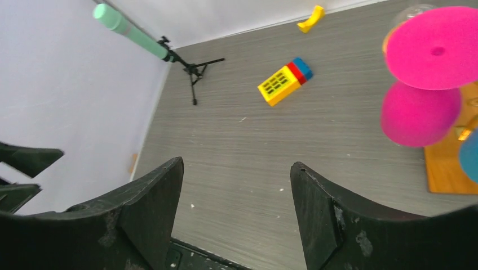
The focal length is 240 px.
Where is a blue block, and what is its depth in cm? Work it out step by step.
Pixel: (299, 63)
Opposite edges: (295, 58), (311, 77)
Apparent size = √((311 - 295)² + (77 - 58)²) = 25 px
Actual size ≈ 6.9 cm
Depth = focal length · actual size / apparent size = 240 · 6.9 / 25 = 66.2 cm
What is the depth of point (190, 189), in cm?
73.9
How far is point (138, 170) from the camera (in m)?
0.90
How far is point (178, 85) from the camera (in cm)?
94.0
